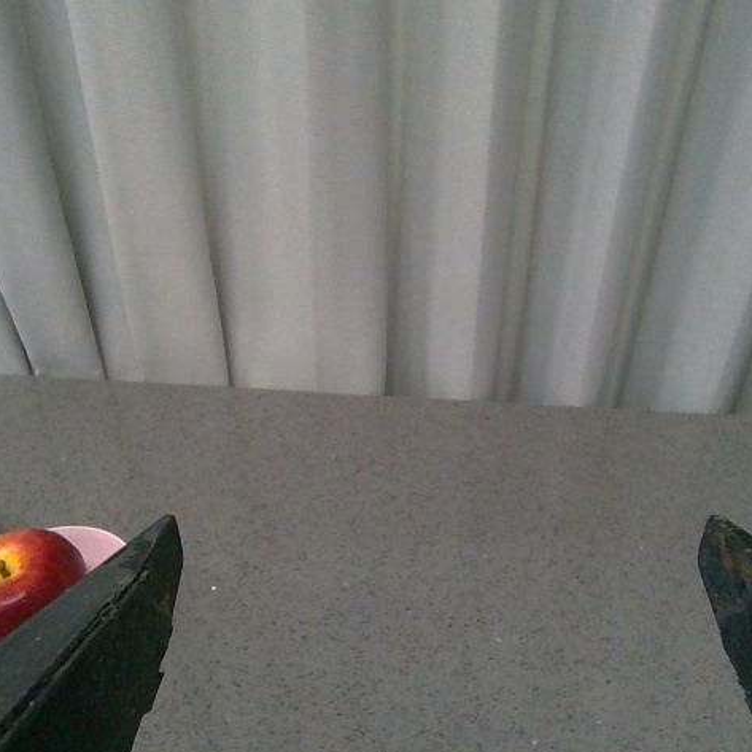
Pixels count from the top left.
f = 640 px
### does the apple at x=19, y=571 fall within 50 centimetres of gripper tips
Reply YES or NO.
YES

